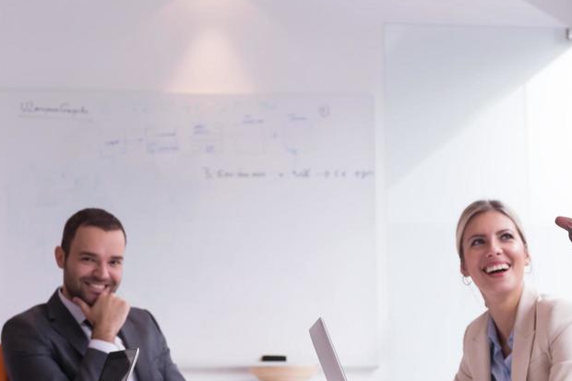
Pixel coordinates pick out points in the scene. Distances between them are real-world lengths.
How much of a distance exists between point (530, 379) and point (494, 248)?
1.45ft

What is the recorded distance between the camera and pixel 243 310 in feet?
16.4

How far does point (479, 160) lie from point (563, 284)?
0.76m

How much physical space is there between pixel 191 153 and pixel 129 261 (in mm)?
614

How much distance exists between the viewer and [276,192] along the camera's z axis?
5.10 metres

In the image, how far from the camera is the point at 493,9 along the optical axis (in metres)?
5.38

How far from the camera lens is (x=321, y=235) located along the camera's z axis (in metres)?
5.09

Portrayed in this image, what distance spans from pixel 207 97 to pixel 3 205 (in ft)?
3.71

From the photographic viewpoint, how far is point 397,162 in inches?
206

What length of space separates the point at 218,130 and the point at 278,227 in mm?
574

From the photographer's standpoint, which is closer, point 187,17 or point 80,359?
point 80,359

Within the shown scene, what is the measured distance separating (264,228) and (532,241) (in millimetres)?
1385

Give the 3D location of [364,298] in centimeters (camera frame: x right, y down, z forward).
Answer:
(39, 54, 506)

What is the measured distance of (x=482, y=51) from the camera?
5.34m

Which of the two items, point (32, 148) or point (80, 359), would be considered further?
point (32, 148)

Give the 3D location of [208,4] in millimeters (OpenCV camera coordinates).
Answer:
(-400, -971, 5255)

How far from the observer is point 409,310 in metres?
5.10

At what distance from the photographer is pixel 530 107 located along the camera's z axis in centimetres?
532

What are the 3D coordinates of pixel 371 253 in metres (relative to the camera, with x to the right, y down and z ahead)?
(0.43, 0.31, 5.09)

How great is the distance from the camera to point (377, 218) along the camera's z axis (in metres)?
5.18

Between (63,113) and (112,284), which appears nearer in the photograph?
(112,284)
